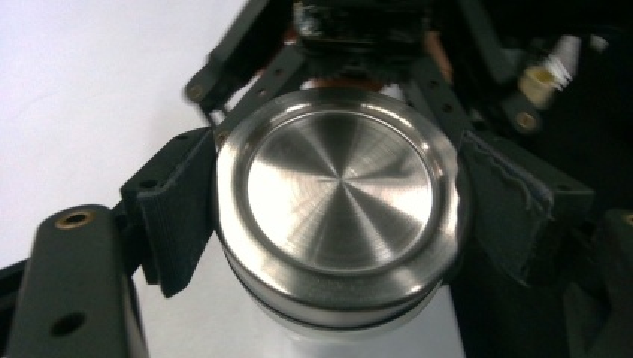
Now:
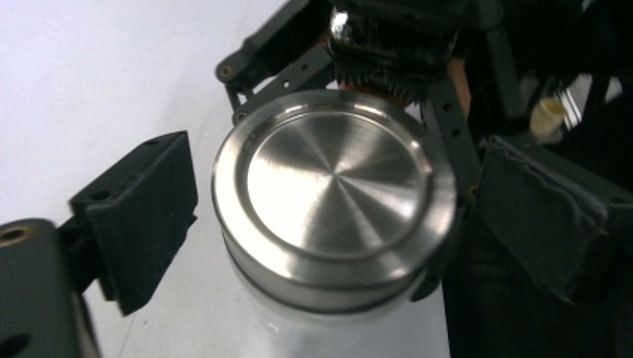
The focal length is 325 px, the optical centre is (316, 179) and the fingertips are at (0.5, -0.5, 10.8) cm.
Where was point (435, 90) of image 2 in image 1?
[417, 69]
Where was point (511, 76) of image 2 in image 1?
[493, 43]
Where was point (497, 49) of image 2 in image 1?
[474, 18]
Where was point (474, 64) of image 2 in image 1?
[450, 35]
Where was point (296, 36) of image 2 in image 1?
[261, 40]
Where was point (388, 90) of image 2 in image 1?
[367, 77]
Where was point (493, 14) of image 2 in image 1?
out of view
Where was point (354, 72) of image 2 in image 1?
[331, 66]
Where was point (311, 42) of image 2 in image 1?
[278, 43]
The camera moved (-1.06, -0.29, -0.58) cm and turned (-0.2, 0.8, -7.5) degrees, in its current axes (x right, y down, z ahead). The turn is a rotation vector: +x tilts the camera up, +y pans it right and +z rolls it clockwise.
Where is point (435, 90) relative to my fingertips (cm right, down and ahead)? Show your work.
Match in image 1: (417, 69)
Lens distortion: small
Corrected for the turn = (417, 69) rotated by (0.2, -0.8, 7.5) degrees = (426, 82)
Disparity in x = 426 - 435 = -9 px, too small to triangulate
Depth by eye ~ 12.6 cm
Right of the camera = (x - centre x) * depth / focal length = (435 - 316) * 12.6 / 325 = 4.6 cm
Down from the camera = (y - centre y) * depth / focal length = (90 - 179) * 12.6 / 325 = -3.5 cm
From the fingertips = (right, down, depth) - fingertips = (4.6, -3.5, 12.6) - (0.5, -0.5, 10.8) = (4.1, -3.0, 1.8) cm
Between the fingers? no
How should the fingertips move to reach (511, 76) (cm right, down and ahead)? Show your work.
Match in image 1: (493, 43)
Lens distortion: small
Corrected for the turn = (493, 43) rotated by (0.2, -0.8, 7.5) degrees = (504, 67)
Disparity in y = 67 - 76 = -9 px, too small to triangulate
Depth by eye ~ 11.6 cm
Right of the camera = (x - centre x) * depth / focal length = (511 - 316) * 11.6 / 325 = 7.0 cm
Down from the camera = (y - centre y) * depth / focal length = (76 - 179) * 11.6 / 325 = -3.7 cm
From the fingertips = (right, down, depth) - fingertips = (7.0, -3.7, 11.6) - (0.5, -0.5, 10.8) = (6.5, -3.2, 0.8) cm
Between the fingers? no
